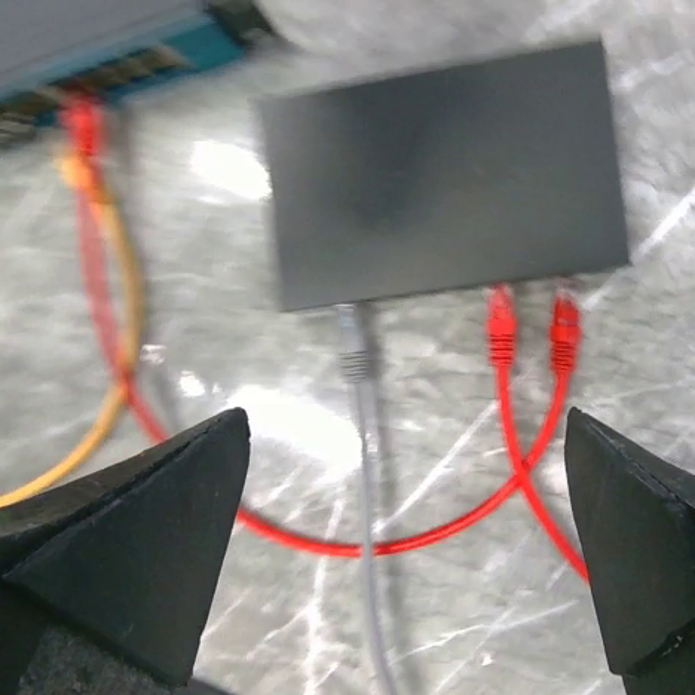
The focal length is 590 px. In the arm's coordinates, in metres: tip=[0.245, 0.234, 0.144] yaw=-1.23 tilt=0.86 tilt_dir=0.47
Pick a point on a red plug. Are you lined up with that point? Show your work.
Red plug: at (504, 322)
Spot straight below the gripper: (457, 386)
Offset right in the image: about 0.022 m
Offset up in the image: about 0.030 m
Image right, in the arm's axes = (cos(yaw), sin(yaw)) = (cos(-1.23), sin(-1.23)) = (0.334, -0.942)
Image up, in the arm's axes = (-sin(yaw), cos(yaw)) = (0.942, 0.334)
Move = offset right * image right + offset up * image up = 0.022 * (0.334, -0.942) + 0.030 * (0.942, 0.334) = (0.036, -0.011) m
New position = tip + move = (0.245, 0.234) + (0.036, -0.011) = (0.281, 0.223) m
Length of the move = sqrt(0.036^2 + (-0.011)^2) = 0.038 m
Lined up (within 0.02 m)? 0.038 >= 0.02, so no
